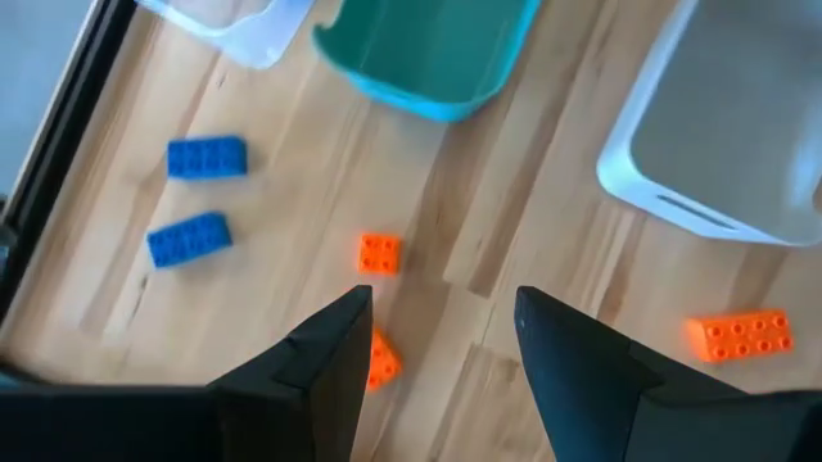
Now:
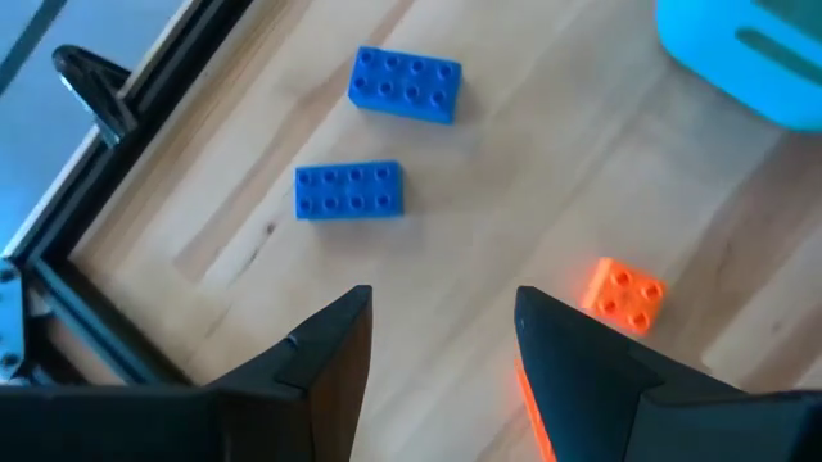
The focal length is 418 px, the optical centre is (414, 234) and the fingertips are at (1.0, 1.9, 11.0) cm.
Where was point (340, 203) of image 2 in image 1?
[181, 251]
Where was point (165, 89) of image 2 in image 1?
[35, 204]
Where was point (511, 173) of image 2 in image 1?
[294, 196]
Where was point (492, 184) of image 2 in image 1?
[284, 206]
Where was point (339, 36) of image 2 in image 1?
[156, 135]
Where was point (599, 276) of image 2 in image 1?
[359, 245]
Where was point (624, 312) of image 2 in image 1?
[375, 264]
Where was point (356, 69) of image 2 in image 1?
[169, 158]
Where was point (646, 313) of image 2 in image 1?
[388, 259]
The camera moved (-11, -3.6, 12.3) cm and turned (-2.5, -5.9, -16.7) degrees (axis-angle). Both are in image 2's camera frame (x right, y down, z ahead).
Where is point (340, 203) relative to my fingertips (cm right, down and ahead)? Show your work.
In image 1: (181, 251)
Lens distortion: small
Corrected for the turn = (181, 251) rotated by (2.5, 5.9, 16.7) degrees = (241, 174)
Disparity in x = 241 - 340 = -99 px
Pixels from centre = 241 - 414 = -173 px
Depth = (focal length * move right - pixels from centre * move ahead) / disparity = (418 * (-11) - (-173) * 12.3) / (-99) = (-4598 - (-2127.9)) / (-99) = -2470.1 / (-99) = 25.0 cm
Right of the camera = (x - centre x) * depth / focal length = (340 - 414) * 25.0 / 418 = -4.4 cm
Down from the camera = (y - centre y) * depth / focal length = (203 - 234) * 25.0 / 418 = -1.9 cm
Offset = (right, down, depth) - fingertips = (-4.4, -1.9, 25.0) - (1.0, 1.9, 11.0) = (-5.4, -3.8, 14.0) cm
Is that point where the fingertips would close? no
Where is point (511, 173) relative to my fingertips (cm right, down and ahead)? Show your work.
In image 1: (294, 196)
Lens distortion: small
Corrected for the turn = (294, 196) rotated by (2.5, 5.9, 16.7) degrees = (356, 153)
Disparity in x = 356 - 511 = -155 px
Pixels from centre = 356 - 414 = -58 px
Depth = (focal length * move right - pixels from centre * move ahead) / disparity = (418 * (-11) - (-58) * 12.3) / (-155) = (-4598 - (-713.4)) / (-155) = -3884.6 / (-155) = 25.1 cm
Right of the camera = (x - centre x) * depth / focal length = (511 - 414) * 25.1 / 418 = 5.8 cm
Down from the camera = (y - centre y) * depth / focal length = (173 - 234) * 25.1 / 418 = -3.7 cm
Offset = (right, down, depth) - fingertips = (5.8, -3.7, 25.1) - (1.0, 1.9, 11.0) = (4.8, -5.6, 14.1) cm
Is that point where the fingertips would close? no
